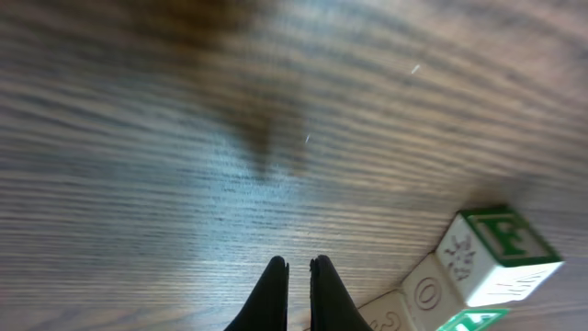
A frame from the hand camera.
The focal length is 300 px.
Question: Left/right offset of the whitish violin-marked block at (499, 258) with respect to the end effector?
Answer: 8.2 cm right

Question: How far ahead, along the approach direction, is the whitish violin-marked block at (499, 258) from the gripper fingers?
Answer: 1.9 cm

